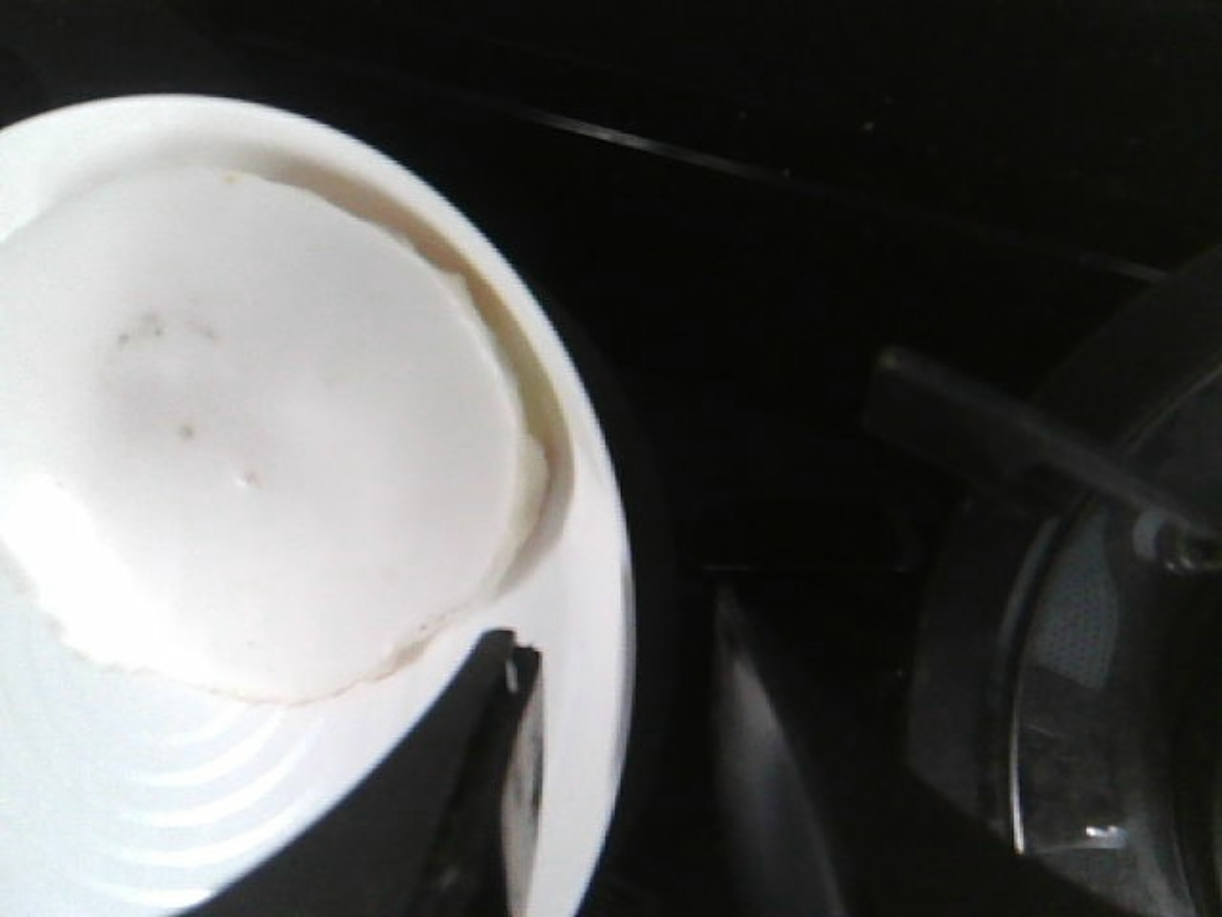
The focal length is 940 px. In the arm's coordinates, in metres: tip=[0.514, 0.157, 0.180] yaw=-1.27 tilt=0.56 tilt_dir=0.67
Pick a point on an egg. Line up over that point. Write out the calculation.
Egg: pixel (273, 469)
Spot straight below the gripper: (685, 666)
Gap right in the image ≈ -0.070 m
Gap up in the image ≈ 0.035 m
Image right, in the arm's axes = (cos(yaw), sin(yaw)) = (cos(-1.27), sin(-1.27)) = (0.296, -0.955)
Image up, in the arm's axes = (-sin(yaw), cos(yaw)) = (0.955, 0.296)
Move = gap right × image right + gap up × image up = -0.070 × (0.296, -0.955) + 0.035 × (0.955, 0.296) = (0.013, 0.077) m
Target = tip + move = (0.514, 0.157) + (0.013, 0.077) = (0.527, 0.234) m
Length of the move = √(0.013² + 0.077²) = 0.078 m
Lined up already (within 0.02 m)? 0.078 ≥ 0.02, so no
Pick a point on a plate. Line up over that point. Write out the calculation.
Plate: pixel (149, 788)
Spot straight below the gripper: (685, 666)
Gap right in the image ≈ -0.102 m
Gap up in the image ≈ -0.021 m
Image right, in the arm's axes = (cos(yaw), sin(yaw)) = (cos(-1.27), sin(-1.27)) = (0.296, -0.955)
Image up, in the arm's axes = (-sin(yaw), cos(yaw)) = (0.955, 0.296)
Move = gap right × image right + gap up × image up = -0.102 × (0.296, -0.955) + (-0.021) × (0.955, 0.296) = (-0.050, 0.091) m
Target = tip + move = (0.514, 0.157) + (-0.050, 0.091) = (0.464, 0.248) m
Length of the move = √((-0.050)² + 0.091²) = 0.104 m
Lined up already (within 0.02 m)? 0.104 ≥ 0.02, so no
